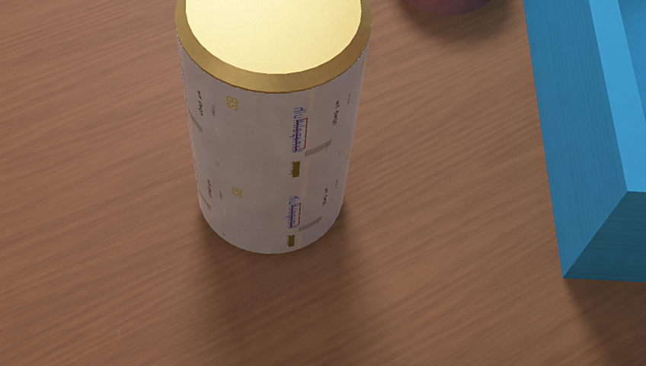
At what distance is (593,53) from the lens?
1.098 feet

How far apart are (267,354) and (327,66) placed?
0.133 m

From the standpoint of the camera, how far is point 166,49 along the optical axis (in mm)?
411

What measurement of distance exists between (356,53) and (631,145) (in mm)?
117

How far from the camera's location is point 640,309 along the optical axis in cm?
35.2

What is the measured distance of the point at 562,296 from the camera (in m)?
0.353

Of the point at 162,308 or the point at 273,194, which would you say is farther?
the point at 162,308

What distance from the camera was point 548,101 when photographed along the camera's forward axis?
1.284ft

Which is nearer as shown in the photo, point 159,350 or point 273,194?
point 273,194

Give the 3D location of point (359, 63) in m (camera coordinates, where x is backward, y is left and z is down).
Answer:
(-0.267, -0.012, -0.040)

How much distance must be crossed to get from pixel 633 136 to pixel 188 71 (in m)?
0.169

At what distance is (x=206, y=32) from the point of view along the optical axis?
0.259m

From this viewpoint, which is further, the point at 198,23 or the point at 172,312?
the point at 172,312

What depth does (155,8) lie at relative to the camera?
426 mm

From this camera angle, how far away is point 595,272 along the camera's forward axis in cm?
35.2

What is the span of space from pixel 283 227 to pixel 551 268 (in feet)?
0.406

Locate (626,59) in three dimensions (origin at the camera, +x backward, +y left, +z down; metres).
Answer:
(-0.327, -0.123, -0.050)
